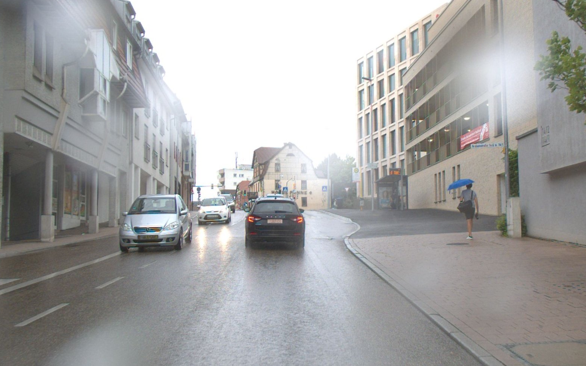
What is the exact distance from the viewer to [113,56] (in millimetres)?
26128

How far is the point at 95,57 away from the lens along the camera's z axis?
23.4 m

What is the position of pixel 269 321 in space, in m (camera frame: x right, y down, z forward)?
(-0.29, 1.60, 7.33)

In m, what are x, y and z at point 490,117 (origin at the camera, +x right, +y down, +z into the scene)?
(11.97, -3.79, 36.60)

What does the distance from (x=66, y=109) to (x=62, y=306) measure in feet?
47.9

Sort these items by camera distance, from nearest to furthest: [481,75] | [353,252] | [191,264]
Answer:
[191,264]
[353,252]
[481,75]

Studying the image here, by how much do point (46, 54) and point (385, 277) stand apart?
1459cm

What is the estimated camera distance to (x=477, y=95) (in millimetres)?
38678

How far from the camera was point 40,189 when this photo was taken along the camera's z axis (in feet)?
84.4

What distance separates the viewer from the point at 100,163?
27.0m

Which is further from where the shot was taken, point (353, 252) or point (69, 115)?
point (69, 115)

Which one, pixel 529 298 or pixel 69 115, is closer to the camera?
pixel 529 298

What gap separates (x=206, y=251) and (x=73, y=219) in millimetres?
14917

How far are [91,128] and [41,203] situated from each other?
3785mm

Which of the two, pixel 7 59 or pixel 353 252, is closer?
pixel 353 252

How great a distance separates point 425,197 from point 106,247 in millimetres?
35479

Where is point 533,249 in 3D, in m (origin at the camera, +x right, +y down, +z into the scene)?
(5.93, 1.57, 14.86)

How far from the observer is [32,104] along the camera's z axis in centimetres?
1929

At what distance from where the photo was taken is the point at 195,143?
78107 mm

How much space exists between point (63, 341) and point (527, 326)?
5.10 m

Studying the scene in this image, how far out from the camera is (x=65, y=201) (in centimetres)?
2865

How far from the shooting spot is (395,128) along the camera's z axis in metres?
73.7

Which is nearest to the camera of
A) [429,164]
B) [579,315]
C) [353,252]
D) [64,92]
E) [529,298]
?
[579,315]
